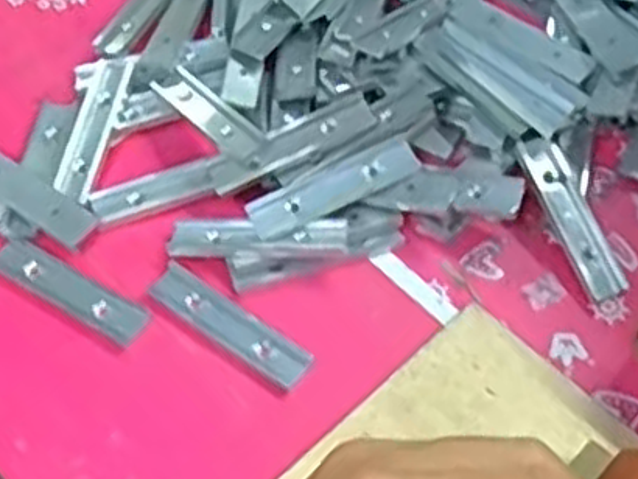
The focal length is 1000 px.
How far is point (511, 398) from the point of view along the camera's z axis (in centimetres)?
40.8

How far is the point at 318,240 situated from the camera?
1.478 ft

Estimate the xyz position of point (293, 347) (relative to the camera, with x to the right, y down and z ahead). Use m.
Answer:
(-0.011, 0.046, 0.432)

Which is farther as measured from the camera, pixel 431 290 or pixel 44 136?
pixel 44 136

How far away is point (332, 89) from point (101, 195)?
121 mm

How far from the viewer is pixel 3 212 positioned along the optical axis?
18.65 inches

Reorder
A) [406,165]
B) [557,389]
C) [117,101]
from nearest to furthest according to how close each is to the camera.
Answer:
[557,389] < [406,165] < [117,101]

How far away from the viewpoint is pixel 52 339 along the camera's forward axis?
43.9 centimetres

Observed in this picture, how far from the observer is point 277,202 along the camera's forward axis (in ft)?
1.482

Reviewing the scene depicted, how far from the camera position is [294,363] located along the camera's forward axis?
429mm

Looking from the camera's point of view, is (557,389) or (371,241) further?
(371,241)

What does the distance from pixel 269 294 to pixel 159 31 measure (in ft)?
0.535

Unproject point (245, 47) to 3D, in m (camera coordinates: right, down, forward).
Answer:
(-0.037, -0.096, 0.501)

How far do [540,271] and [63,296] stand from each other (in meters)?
0.212

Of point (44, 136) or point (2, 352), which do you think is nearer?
point (2, 352)

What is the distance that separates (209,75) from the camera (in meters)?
0.499

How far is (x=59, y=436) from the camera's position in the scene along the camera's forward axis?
1.364 feet

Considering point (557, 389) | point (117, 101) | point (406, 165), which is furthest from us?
point (117, 101)

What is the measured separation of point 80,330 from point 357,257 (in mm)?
124

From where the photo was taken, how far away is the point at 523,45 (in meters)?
0.486

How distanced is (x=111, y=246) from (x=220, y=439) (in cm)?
10.6

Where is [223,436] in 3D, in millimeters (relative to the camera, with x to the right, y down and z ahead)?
(-38, 79, 412)

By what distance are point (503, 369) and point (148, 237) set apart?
16.9 centimetres
